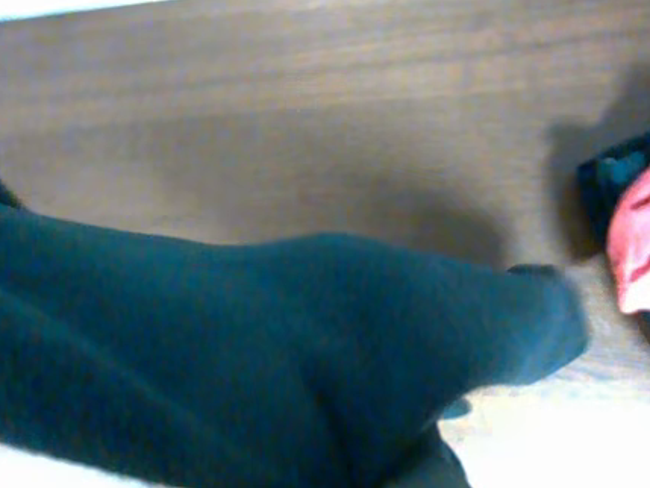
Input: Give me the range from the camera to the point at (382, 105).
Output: 500 millimetres.
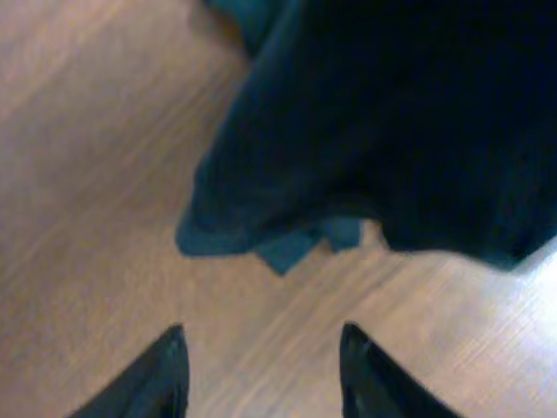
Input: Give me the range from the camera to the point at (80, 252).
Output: 253 millimetres.
